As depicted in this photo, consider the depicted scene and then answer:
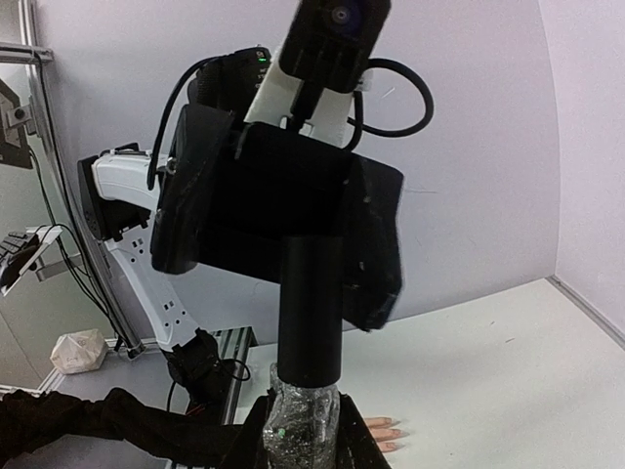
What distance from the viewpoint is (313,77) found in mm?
142

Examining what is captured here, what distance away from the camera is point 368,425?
42.4 cm

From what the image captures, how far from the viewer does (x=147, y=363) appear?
2.242 ft

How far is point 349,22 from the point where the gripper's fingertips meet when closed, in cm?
14.3

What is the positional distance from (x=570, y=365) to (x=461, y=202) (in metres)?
0.373

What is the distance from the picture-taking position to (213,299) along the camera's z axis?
0.704m

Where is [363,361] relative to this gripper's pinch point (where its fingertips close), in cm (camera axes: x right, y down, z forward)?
(10.5, 18.1, 49.3)

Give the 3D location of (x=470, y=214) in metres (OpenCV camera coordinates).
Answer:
(0.331, -0.042, 0.622)

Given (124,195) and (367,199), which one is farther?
(124,195)

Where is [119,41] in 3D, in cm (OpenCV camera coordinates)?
(-35.8, -37.3, 50.6)

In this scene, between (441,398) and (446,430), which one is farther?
(441,398)

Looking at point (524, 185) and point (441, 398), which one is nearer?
point (441, 398)

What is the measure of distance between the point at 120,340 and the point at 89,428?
282 mm

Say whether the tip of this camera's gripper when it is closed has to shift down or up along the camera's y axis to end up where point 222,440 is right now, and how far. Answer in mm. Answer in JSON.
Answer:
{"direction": "down", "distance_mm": 252}

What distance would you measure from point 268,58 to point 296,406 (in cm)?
21.3

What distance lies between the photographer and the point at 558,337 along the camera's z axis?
1.581ft

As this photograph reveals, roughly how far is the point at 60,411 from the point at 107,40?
0.735m

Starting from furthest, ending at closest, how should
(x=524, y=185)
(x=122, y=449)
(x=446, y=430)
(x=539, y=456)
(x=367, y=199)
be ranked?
(x=524, y=185), (x=122, y=449), (x=446, y=430), (x=539, y=456), (x=367, y=199)

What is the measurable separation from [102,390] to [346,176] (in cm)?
75.9

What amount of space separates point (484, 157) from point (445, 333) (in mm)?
351

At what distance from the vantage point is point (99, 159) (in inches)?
14.46

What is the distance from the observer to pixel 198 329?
1.655 feet

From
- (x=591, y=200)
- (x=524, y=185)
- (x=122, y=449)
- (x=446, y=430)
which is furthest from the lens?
(x=524, y=185)

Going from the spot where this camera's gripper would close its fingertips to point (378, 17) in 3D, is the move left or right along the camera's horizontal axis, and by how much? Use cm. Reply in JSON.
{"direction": "right", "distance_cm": 2.8}

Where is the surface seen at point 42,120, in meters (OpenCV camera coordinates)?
(-0.550, -0.239, 0.527)

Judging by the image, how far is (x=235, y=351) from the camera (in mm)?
669

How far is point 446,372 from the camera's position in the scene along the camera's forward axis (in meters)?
0.505
